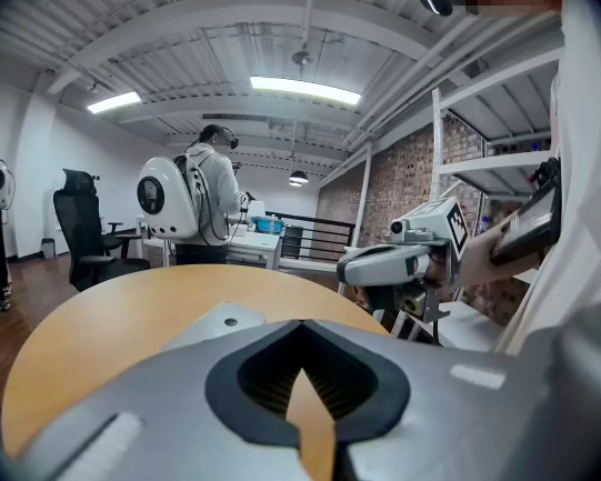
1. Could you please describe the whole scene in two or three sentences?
This is an indoor workspace with a white ribbed ceiling, bright ceiling lights and a brick wall on the right. A person wearing a large white backpack-like device stands beyond a round wooden table, near a white desk. A hand-held gripper device is visible on the right, and part of another gripper fills the bottom of the view.
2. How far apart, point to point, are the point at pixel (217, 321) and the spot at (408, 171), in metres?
2.07 m
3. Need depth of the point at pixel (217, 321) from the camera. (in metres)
0.30 m
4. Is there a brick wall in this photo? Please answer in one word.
Yes
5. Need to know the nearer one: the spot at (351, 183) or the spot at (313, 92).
the spot at (313, 92)
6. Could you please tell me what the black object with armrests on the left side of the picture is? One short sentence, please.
It is a black office chair.
